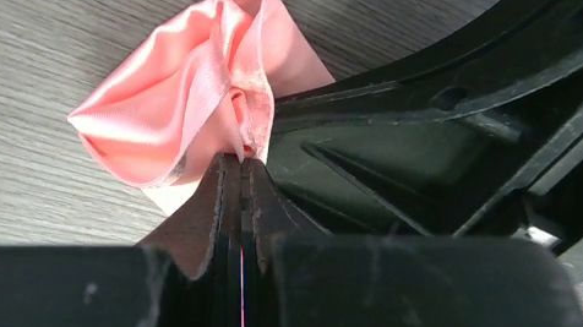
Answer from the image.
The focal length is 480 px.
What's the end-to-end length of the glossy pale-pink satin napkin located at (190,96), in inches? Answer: approx. 3.0 inches
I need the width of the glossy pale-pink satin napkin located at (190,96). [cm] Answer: approx. 4.7 centimeters
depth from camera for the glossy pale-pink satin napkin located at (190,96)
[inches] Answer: approx. 5.7 inches
